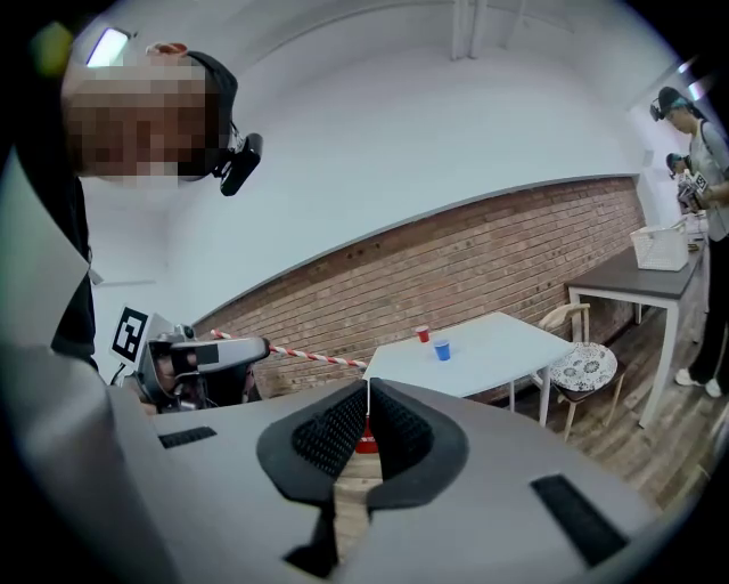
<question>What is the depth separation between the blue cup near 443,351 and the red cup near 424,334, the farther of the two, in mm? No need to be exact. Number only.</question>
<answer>281</answer>
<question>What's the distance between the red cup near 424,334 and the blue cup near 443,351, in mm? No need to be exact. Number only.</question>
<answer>281</answer>
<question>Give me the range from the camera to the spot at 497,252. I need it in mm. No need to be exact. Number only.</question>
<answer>959</answer>
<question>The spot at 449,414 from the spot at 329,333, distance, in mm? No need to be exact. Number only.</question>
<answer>1135</answer>
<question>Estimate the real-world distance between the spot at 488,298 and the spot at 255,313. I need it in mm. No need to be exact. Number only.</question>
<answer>1669</answer>
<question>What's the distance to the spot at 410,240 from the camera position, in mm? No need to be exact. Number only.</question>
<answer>1029</answer>
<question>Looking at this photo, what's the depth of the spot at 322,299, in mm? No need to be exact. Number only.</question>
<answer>1122</answer>
